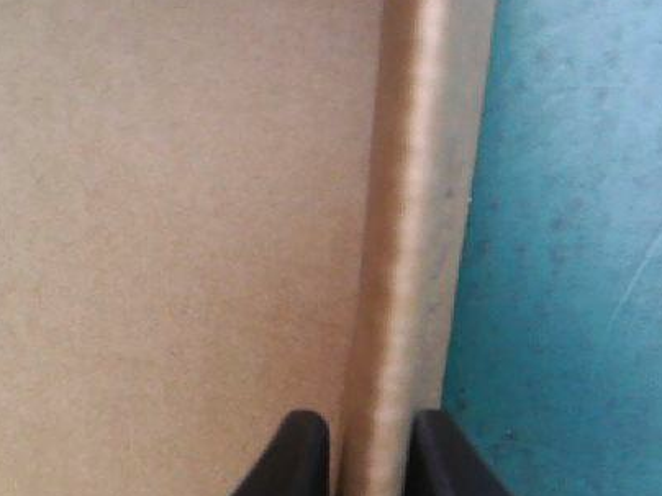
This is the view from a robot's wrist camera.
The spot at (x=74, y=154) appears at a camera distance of 20.2 centimetres.
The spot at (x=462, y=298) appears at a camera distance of 18.8 centimetres.
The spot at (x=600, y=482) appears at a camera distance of 18.1 centimetres.
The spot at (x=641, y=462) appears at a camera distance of 17.9 centimetres.
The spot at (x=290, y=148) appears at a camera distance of 18.9 centimetres.
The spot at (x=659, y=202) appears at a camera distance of 17.7 centimetres.
